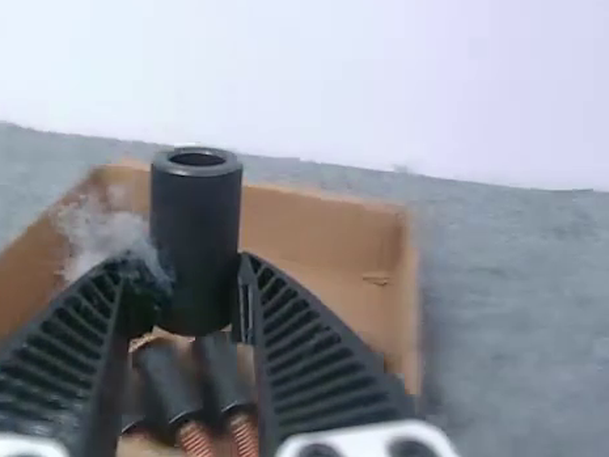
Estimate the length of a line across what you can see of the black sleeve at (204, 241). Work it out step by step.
True size ≈ 1.7 cm
Endpoints: (151, 241), (239, 241)
Size in the image = 239 - 151 = 88 px
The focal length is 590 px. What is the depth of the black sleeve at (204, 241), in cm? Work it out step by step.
Distance from the camera = focal length · true size / size in the image = 590 · 1.7 / 88 = 11.4 cm
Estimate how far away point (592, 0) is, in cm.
31.9
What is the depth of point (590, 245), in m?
0.313
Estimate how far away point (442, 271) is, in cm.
29.3
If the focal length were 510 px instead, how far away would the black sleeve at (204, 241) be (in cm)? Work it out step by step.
Distance from the camera = focal length · true size / size in the image = 510 · 1.7 / 88 = 9.9 cm
